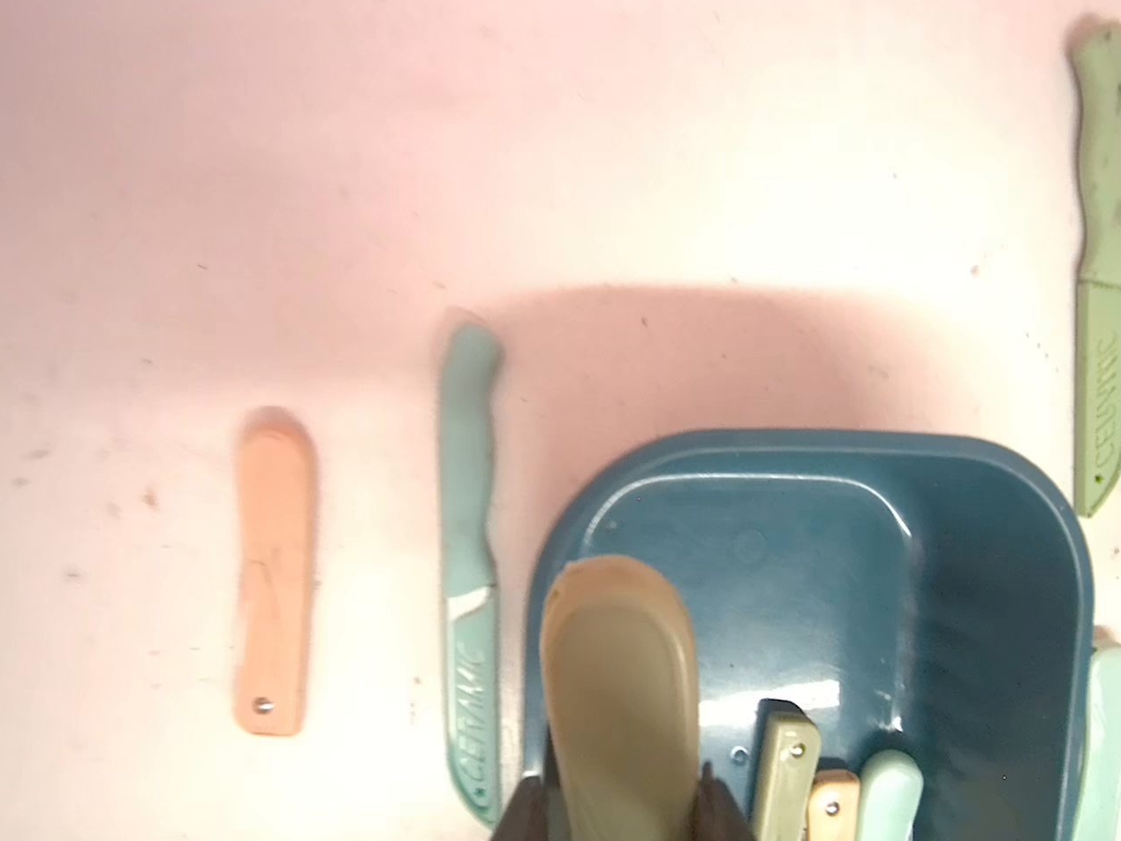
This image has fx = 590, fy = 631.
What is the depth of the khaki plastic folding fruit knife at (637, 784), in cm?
8.9
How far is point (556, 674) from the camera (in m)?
0.088
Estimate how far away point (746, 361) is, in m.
0.214
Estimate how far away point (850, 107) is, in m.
0.210
